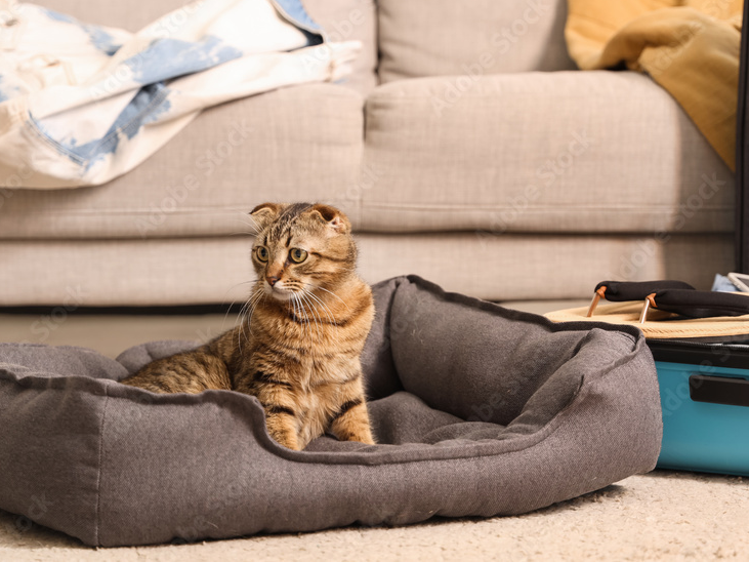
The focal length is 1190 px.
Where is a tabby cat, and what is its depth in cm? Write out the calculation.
Position in the image: (289, 332)
Edge pixels: (271, 435), (330, 207)
Size in the image = sqrt((330 - 271)**2 + (435 - 207)**2) = 236 px
Actual size ~ 23.5 cm
Depth = focal length * actual size / size in the image = 1190 * 23.5 / 236 = 118.5 cm
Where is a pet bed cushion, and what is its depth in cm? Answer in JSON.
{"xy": [242, 482], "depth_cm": 98.9}
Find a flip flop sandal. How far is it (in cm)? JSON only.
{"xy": [692, 313], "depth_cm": 125.2}
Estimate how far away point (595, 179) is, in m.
1.57
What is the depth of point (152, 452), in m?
0.98
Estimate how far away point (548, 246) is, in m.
1.60
